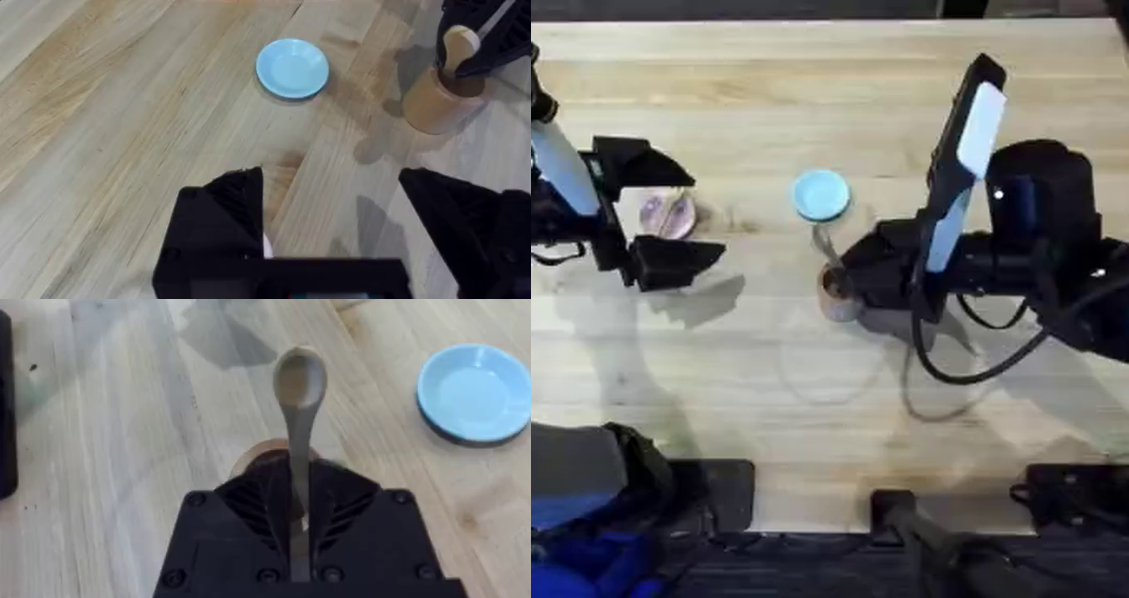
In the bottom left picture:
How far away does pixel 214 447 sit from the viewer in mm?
294

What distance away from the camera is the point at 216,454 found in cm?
29.1

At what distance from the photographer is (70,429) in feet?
1.071

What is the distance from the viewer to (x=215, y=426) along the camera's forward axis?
0.988ft

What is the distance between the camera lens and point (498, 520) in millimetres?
232

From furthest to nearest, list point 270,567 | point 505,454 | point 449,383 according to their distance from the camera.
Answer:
1. point 449,383
2. point 505,454
3. point 270,567

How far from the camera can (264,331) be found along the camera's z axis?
33.0 centimetres

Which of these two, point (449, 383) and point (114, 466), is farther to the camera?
point (114, 466)

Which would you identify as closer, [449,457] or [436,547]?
[436,547]

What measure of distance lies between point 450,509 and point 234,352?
20.8 cm

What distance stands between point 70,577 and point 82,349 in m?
0.202

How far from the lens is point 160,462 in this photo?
298mm

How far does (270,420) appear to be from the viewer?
294 mm

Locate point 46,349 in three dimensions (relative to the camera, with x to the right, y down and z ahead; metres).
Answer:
(-0.201, -0.092, 0.370)

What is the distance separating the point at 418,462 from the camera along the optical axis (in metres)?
0.257

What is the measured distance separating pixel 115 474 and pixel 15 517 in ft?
0.263

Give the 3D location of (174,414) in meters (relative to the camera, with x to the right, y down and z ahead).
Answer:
(-0.072, -0.027, 0.313)

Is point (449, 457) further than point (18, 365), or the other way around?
point (18, 365)

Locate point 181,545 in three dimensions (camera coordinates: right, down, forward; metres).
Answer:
(-0.026, 0.030, 0.124)

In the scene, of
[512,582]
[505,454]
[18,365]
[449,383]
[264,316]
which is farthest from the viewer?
[18,365]

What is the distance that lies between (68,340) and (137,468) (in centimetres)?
16.0

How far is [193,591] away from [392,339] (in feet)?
0.863

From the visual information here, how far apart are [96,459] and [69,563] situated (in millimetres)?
78
